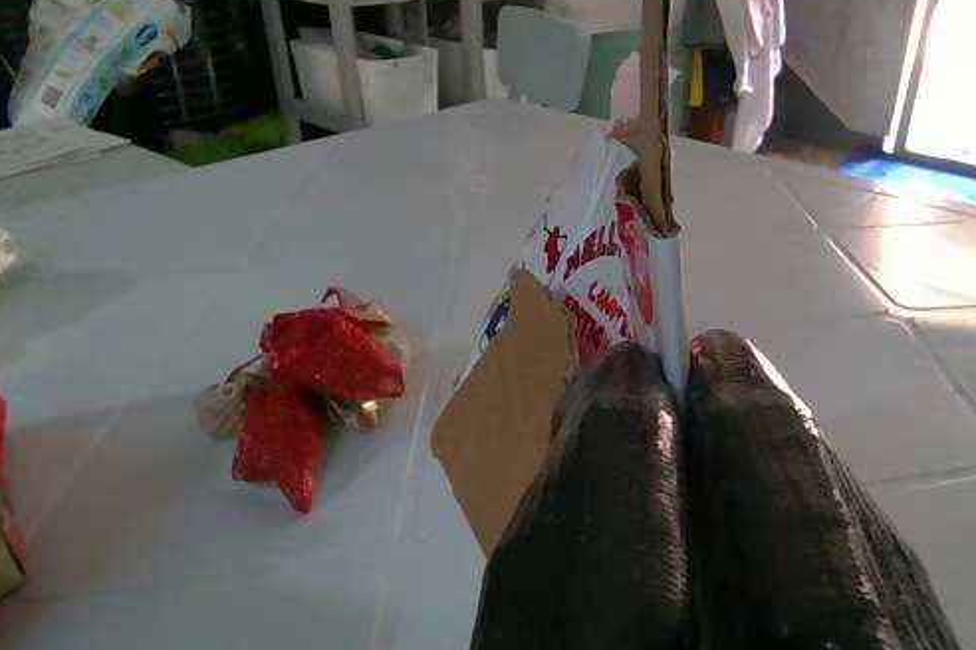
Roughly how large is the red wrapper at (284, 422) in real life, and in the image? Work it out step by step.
Real size ≈ 3.4 cm
Edges: (273, 482), (293, 381)
Size in the image = √((293 − 273)² + (482 − 381)²) = 103 px
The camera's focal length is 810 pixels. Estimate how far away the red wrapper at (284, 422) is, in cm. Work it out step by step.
Depth = focal length × real size / size in the image = 810 × 3.4 / 103 = 26.7 cm
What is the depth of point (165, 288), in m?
0.394
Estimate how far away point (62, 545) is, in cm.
24.1
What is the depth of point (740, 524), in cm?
6.7
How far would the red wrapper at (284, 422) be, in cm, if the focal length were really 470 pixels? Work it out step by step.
Depth = focal length × real size / size in the image = 470 × 3.4 / 103 = 15.5 cm
